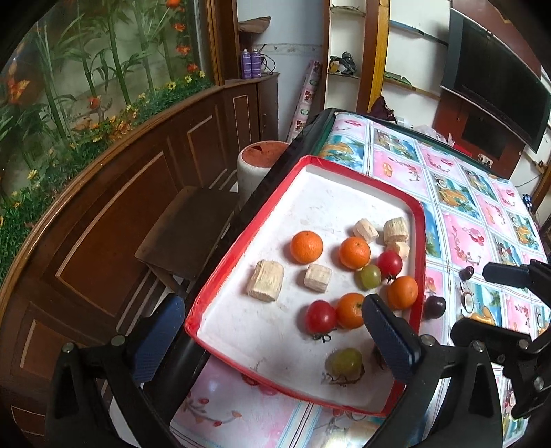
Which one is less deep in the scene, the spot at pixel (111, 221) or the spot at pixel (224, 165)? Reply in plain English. Of the spot at pixel (111, 221) and the spot at pixel (224, 165), the shallower in depth is the spot at pixel (111, 221).
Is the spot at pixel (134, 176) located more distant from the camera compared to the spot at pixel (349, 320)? Yep.
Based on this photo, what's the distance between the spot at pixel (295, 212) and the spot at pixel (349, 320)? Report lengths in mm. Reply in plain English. The distance from the spot at pixel (295, 212) to the spot at pixel (349, 320) is 153mm.
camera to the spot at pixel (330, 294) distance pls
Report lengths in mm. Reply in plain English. Seen from the camera, the spot at pixel (330, 294) lies at a depth of 205mm.
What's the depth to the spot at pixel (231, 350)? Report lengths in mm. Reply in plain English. From the viewpoint of this photo, the spot at pixel (231, 350) is 167mm away.
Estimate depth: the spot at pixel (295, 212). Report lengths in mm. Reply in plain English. The distance between the camera and the spot at pixel (295, 212) comes out to 273mm.
